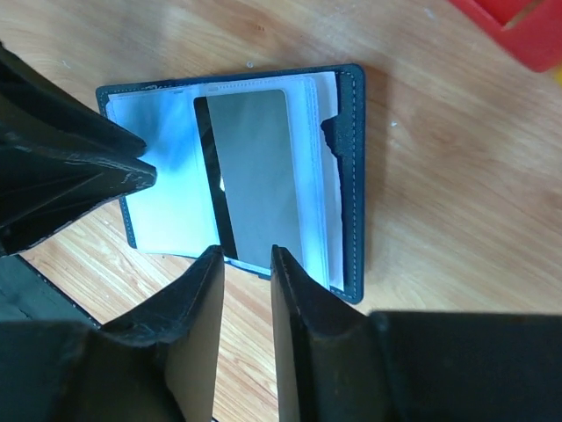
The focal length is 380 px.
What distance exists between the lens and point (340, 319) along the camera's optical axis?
0.077 metres

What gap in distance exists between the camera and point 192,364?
6.9cm

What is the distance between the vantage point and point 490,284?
0.166 m

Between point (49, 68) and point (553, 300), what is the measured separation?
0.947ft

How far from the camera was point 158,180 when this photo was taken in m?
0.209

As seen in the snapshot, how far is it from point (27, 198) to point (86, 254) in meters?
0.147

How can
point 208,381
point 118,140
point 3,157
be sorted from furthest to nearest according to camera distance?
point 118,140, point 3,157, point 208,381

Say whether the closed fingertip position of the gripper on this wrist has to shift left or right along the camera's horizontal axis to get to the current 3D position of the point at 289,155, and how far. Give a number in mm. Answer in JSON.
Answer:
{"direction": "right", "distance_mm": 23}

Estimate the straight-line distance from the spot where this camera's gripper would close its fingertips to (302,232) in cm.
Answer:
4.0

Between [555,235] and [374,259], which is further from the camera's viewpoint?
[374,259]

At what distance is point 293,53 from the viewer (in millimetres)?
161

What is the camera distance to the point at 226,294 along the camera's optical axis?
0.764 feet

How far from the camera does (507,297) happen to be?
0.165 m

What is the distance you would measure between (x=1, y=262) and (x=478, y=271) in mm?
394

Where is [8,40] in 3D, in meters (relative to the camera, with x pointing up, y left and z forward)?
(0.112, 0.178, 0.227)

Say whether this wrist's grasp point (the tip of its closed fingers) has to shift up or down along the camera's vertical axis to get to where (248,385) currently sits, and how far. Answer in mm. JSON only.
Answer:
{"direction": "down", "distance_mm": 102}

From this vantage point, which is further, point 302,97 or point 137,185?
point 137,185

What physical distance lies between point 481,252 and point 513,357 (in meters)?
0.143

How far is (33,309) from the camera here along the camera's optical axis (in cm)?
34.3

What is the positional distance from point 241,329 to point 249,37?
169mm

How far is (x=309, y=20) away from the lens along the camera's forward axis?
0.505ft

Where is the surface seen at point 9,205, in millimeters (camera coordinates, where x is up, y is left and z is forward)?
(2, 109, 141)

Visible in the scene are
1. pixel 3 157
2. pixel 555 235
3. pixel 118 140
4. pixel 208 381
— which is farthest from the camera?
pixel 118 140

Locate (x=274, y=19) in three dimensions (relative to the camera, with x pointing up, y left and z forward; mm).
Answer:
(81, 3, 159)

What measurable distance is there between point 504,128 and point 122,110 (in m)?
0.182

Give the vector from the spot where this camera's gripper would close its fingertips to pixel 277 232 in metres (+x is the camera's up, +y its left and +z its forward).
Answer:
(0.007, -0.018, 0.033)
